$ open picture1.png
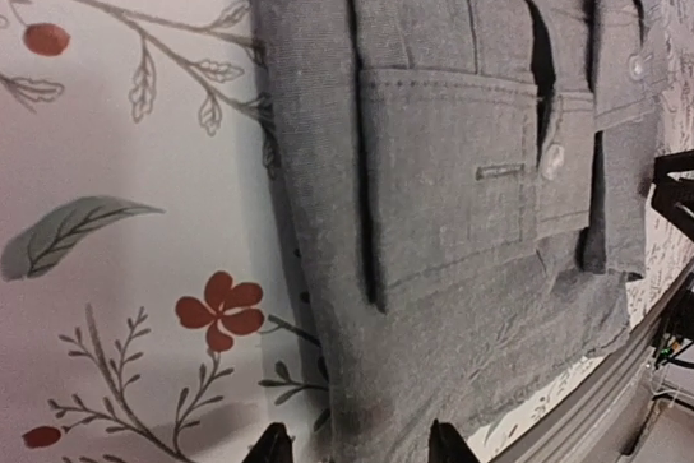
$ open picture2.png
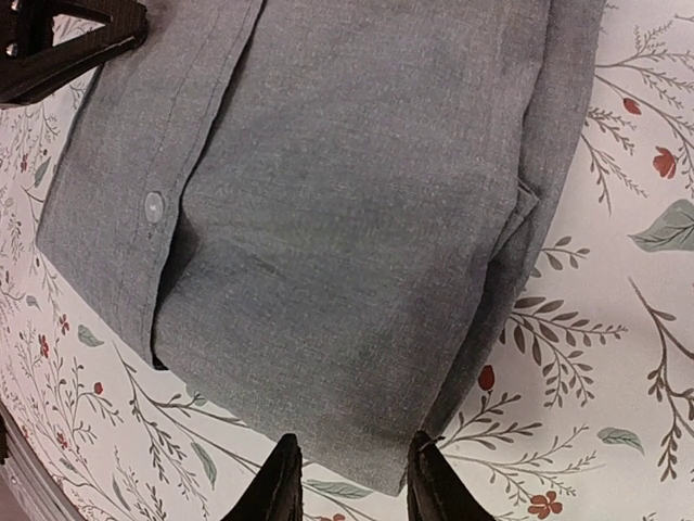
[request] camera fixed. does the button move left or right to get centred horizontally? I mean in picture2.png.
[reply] Right.
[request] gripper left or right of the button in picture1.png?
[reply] Left.
